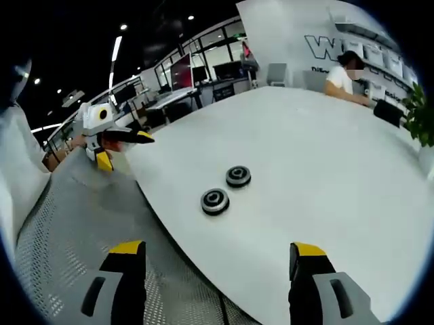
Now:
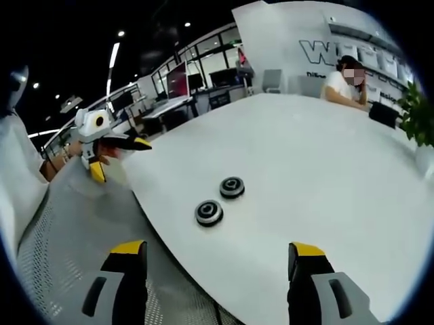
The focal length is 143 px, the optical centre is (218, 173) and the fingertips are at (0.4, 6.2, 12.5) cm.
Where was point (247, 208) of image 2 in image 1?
[253, 198]
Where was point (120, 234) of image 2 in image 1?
[124, 225]
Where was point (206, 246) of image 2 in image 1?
[211, 235]
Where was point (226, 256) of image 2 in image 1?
[232, 246]
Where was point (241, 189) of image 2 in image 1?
[248, 178]
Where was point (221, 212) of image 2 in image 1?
[227, 201]
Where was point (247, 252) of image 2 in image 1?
[253, 242]
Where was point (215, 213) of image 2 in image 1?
[221, 202]
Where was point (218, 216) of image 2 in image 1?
[224, 205]
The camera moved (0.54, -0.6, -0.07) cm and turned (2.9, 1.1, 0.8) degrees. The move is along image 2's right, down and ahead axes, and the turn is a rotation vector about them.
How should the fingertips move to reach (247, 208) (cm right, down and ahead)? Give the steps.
Match in image 1: (253, 198)
Lens distortion: small
Corrected for the turn = (253, 198) rotated by (-2.9, -1.1, -0.8) degrees = (251, 205)
Shift in x = 251 − 247 = 4 px, too small to triangulate
Estimated depth ≈ 21.9 cm
Right of the camera ≈ 4.7 cm
Down from the camera ≈ 5.5 cm
From the fingertips = (right, down, depth) − fingertips = (4.7, 5.5, 21.9) − (0.4, 6.2, 12.5) = (4.3, -0.7, 9.4) cm
Between the fingers? no
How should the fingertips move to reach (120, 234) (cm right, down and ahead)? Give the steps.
Match in image 1: (124, 225)
Lens distortion: too large to triangulate
Estimated depth ≈ 18.9 cm
Right of the camera ≈ -17.0 cm
Down from the camera ≈ 10.6 cm
From the fingertips = (right, down, depth) − fingertips = (-17.0, 10.6, 18.9) − (0.4, 6.2, 12.5) = (-17.4, 4.4, 6.4) cm
Between the fingers? no
